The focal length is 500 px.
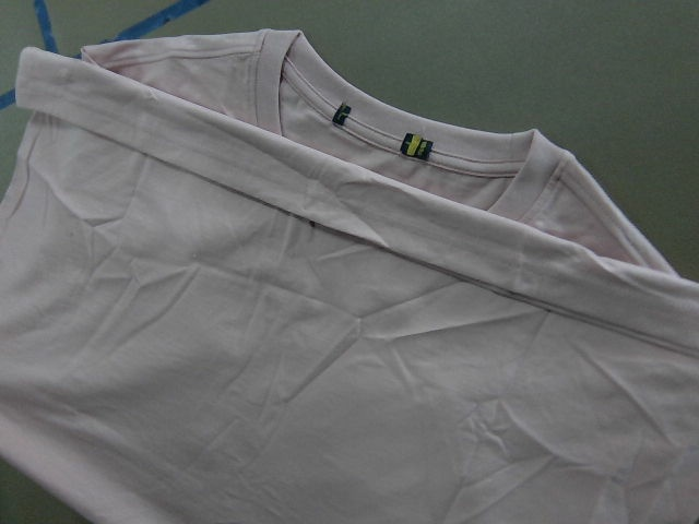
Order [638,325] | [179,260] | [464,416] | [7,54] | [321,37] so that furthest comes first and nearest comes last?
[7,54] > [179,260] > [321,37] > [464,416] > [638,325]

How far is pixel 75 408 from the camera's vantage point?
0.35m

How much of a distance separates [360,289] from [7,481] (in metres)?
0.32

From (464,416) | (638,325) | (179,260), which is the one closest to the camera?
(638,325)

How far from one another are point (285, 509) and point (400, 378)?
112mm

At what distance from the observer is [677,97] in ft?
0.83

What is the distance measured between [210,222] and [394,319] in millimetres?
132

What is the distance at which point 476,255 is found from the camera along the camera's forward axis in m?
0.28

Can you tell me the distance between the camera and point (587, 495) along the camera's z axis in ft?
0.89

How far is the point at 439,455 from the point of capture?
11.36 inches

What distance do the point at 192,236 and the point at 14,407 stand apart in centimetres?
19.2

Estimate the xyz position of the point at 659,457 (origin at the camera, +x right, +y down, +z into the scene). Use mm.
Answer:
(160, 103, 261)

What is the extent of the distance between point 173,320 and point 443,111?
0.710 ft

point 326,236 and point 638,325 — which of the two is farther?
point 326,236

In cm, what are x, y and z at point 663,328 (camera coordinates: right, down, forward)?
(16.0, 3.5, 25.8)

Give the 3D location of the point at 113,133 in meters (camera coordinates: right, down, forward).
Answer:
(-0.162, -0.086, 0.344)

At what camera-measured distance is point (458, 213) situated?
281mm

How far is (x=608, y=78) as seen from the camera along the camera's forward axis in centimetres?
26.3

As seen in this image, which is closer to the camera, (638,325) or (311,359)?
(638,325)

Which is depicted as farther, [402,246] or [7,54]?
[7,54]

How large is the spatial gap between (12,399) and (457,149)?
0.35 m

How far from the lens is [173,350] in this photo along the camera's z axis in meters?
0.33

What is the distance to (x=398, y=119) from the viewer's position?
29.4 cm
